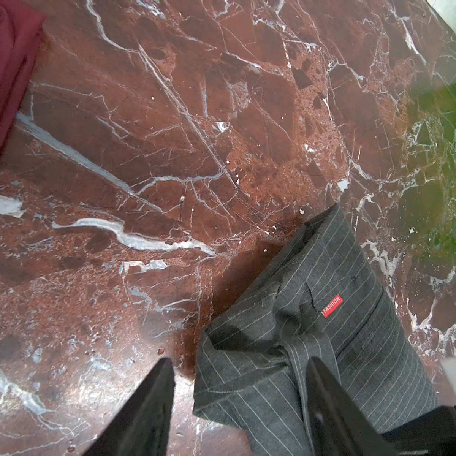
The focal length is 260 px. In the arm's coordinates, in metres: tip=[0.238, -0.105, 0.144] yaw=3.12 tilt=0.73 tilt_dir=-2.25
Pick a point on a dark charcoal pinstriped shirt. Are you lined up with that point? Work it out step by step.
Dark charcoal pinstriped shirt: pixel (258, 344)
Spot straight below the gripper: (158, 307)
Offset right in the picture ≈ 0.069 m
Offset up in the picture ≈ -0.026 m
Picture right, in the arm's axes = (cos(yaw), sin(yaw)) = (cos(3.12), sin(3.12)) = (-1.000, 0.022)
Picture up, in the arm's axes = (-sin(yaw), cos(yaw)) = (-0.022, -1.000)
Move = offset right · picture right + offset up · picture up = 0.069 · (-1.000, 0.022) + (-0.026) · (-0.022, -1.000) = (-0.068, 0.028) m
New position = tip + move = (0.238, -0.105) + (-0.068, 0.028) = (0.170, -0.077) m
Distance to move = √((-0.068)² + 0.028²) = 0.074 m
Lined up (within 0.02 m)? 0.074 ≥ 0.02, so no
